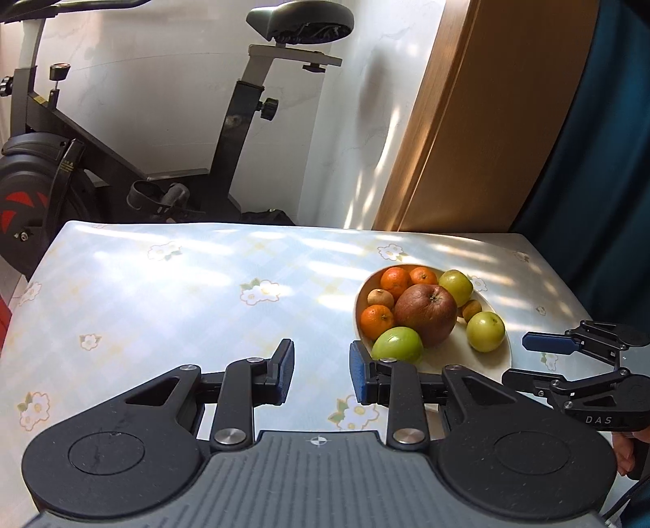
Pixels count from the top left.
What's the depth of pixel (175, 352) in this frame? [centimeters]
Roughly 25.6 cm.

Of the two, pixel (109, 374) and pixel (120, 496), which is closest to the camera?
Pixel (120, 496).

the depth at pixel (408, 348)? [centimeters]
Roughly 25.7 cm.

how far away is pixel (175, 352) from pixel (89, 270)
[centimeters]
Roughly 17.1 cm.

